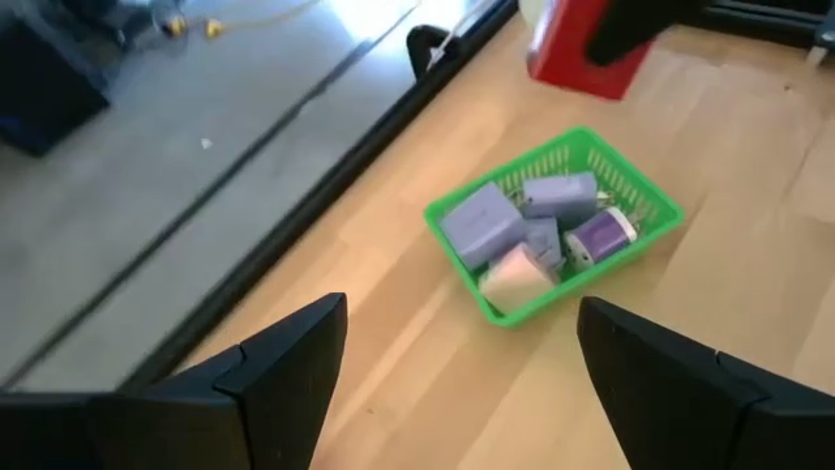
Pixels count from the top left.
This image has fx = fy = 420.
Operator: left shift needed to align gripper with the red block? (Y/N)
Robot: N
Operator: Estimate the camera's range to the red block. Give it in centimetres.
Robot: 18.4
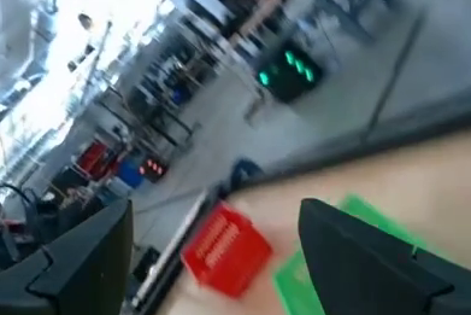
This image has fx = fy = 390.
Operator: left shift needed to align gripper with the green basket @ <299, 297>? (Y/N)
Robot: N
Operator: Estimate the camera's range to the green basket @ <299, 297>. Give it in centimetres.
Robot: 34.9
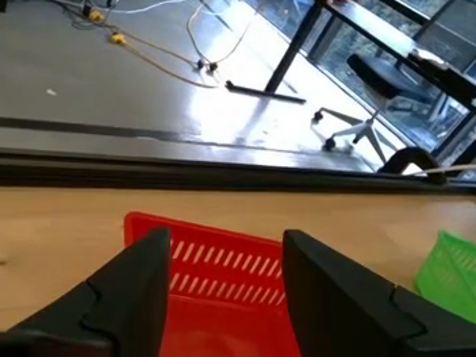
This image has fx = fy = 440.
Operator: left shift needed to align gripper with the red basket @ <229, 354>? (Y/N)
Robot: N
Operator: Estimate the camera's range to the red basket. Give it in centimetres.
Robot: 27.7
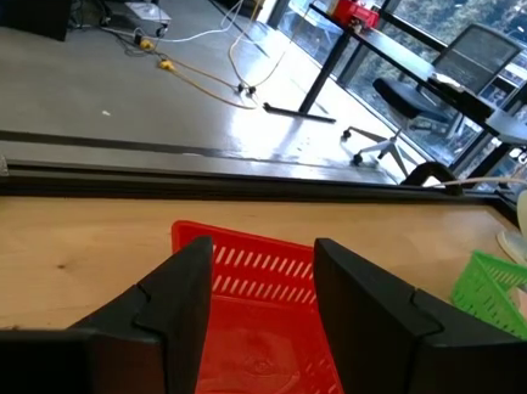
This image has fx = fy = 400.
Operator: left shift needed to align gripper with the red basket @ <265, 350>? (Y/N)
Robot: N
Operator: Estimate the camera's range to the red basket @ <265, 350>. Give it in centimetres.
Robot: 27.5
